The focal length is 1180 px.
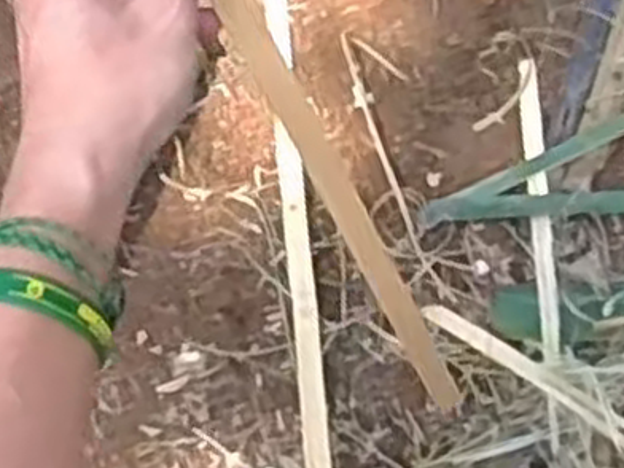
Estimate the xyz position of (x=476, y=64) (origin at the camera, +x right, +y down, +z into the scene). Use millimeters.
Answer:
(146, -150, 1039)

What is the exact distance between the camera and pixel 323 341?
3.103ft

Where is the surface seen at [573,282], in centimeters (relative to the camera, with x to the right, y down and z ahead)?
(21.0, 3.9, 92.8)

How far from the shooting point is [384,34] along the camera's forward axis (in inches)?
41.89

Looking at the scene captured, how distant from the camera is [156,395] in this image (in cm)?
94.0

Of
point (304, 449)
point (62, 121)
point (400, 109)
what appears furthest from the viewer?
point (400, 109)

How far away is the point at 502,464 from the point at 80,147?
54.7cm

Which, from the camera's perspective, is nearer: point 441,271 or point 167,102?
point 167,102

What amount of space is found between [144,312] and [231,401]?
108mm

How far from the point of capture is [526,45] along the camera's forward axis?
103.4cm

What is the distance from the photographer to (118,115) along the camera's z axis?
0.424 meters

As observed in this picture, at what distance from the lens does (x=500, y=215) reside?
95.3 centimetres

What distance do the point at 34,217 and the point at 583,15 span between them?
728 mm

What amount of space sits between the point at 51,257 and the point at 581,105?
2.274ft

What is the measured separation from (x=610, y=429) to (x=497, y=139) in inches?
11.62

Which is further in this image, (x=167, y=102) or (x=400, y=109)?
(x=400, y=109)

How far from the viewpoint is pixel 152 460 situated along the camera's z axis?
2.999 ft

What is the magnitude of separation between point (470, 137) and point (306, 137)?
1.589ft

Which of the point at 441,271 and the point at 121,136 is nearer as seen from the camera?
the point at 121,136

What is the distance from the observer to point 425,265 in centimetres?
97.0

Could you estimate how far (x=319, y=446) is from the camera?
0.899 metres

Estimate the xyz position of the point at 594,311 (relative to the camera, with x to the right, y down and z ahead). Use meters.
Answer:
(0.216, 0.059, 0.883)

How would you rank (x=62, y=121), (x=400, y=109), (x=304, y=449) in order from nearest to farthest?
(x=62, y=121)
(x=304, y=449)
(x=400, y=109)
